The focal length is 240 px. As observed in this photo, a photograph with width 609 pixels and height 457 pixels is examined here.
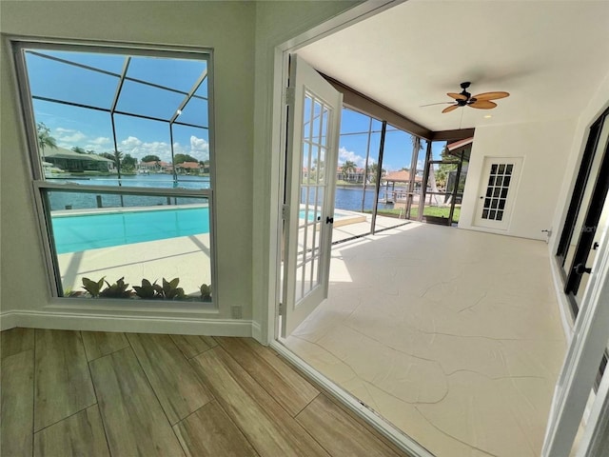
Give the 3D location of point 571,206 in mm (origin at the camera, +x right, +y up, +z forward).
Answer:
(4494, 377, 4121)

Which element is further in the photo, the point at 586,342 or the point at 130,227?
the point at 130,227

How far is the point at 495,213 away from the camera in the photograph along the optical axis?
20.7 ft

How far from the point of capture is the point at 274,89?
5.03ft

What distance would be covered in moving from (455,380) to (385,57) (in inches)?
132

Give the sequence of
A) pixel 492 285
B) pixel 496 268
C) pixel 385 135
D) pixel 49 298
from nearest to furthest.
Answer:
pixel 49 298 → pixel 492 285 → pixel 496 268 → pixel 385 135

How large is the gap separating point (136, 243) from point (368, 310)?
2.26 metres

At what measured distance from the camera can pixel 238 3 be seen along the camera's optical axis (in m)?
1.55

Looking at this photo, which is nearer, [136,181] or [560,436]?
[560,436]

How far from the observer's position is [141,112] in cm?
181

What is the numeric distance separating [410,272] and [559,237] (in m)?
3.16

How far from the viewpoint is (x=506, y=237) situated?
591 centimetres

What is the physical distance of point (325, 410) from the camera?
1.37 meters

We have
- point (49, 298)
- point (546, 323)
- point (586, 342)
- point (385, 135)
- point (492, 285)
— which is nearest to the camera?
point (586, 342)

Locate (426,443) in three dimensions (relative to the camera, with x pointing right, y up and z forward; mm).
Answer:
(611, -1072, 1223)

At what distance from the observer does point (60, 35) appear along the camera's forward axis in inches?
60.2

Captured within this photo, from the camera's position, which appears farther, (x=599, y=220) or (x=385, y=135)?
(x=385, y=135)

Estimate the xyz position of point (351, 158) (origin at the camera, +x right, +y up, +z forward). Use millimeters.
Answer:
(2132, 3165, 11078)

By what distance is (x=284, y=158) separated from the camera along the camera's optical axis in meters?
1.71

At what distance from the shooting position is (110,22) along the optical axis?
153cm

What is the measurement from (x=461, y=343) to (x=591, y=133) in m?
4.69

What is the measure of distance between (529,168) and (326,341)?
6.65 meters

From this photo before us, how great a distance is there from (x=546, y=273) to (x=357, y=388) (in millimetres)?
3925
